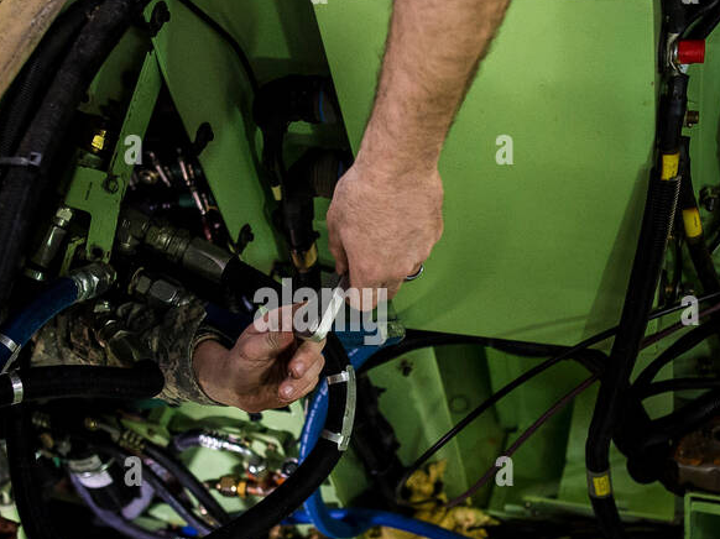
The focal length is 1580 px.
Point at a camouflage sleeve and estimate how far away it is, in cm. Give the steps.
Position in the image: (132, 344)
Edges: (41, 334), (223, 339)
Apparent size = √((223 - 41)² + (339 - 334)²) = 182 px
Physical size ≈ 16.9 cm
Distance = focal length · physical size / apparent size = 1580 · 16.9 / 182 = 146.7 cm
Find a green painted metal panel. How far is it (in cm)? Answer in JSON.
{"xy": [551, 132], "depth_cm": 139.2}
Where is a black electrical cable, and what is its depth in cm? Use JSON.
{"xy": [68, 93], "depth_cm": 122.1}
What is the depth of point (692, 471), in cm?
152.3
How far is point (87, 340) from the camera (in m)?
1.475
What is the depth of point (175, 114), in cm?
150.5
